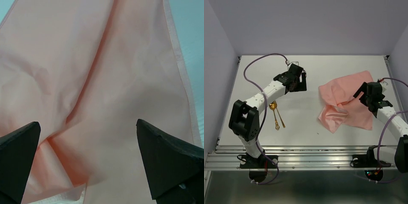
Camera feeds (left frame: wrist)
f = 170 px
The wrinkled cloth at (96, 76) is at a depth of 244 millimetres.
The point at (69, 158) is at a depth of 262 millimetres.
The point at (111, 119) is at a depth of 241 millimetres.
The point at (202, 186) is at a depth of 63 millimetres.
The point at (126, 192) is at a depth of 240 millimetres.
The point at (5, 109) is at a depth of 284 millimetres.
